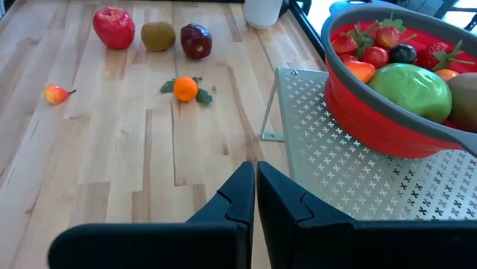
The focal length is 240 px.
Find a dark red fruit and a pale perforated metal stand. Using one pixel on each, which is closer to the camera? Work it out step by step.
Dark red fruit: pixel (196, 37), depth ≈ 48.5 cm
Pale perforated metal stand: pixel (378, 186), depth ≈ 22.5 cm
Compare the depths: 22.5 < 48.5
Closer to the camera: pale perforated metal stand
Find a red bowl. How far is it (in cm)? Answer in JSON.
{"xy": [401, 134], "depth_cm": 19.6}
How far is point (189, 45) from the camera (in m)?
0.492
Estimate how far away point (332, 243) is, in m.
0.040
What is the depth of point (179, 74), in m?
0.491
